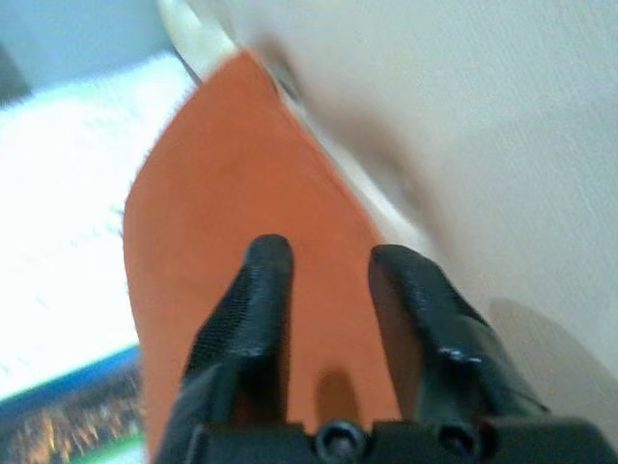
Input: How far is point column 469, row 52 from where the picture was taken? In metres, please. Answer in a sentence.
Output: From where the picture was taken, point column 469, row 52 is about 0.153 m away.
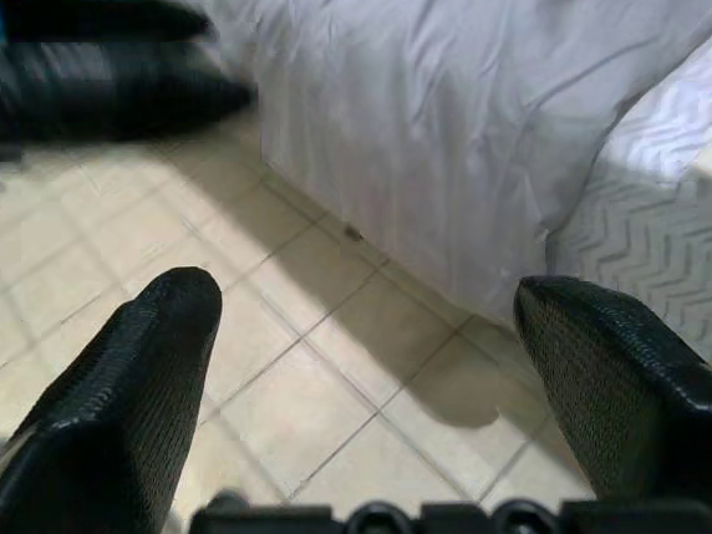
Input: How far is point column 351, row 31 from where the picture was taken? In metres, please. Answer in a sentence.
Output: From where the picture was taken, point column 351, row 31 is about 0.537 m away.
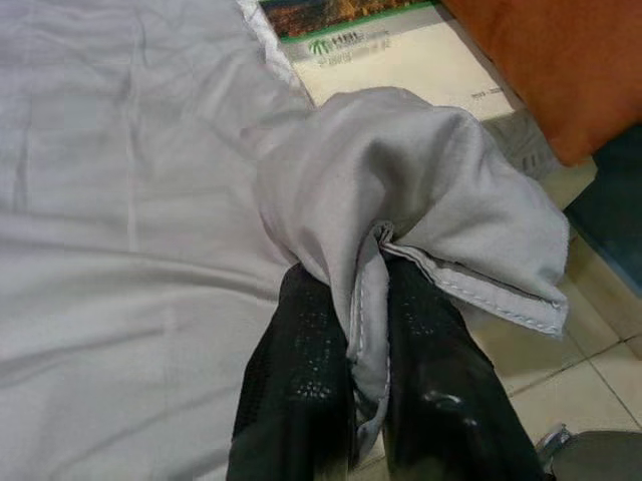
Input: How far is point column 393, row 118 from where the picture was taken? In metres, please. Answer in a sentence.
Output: From where the picture was taken, point column 393, row 118 is about 0.084 m away.
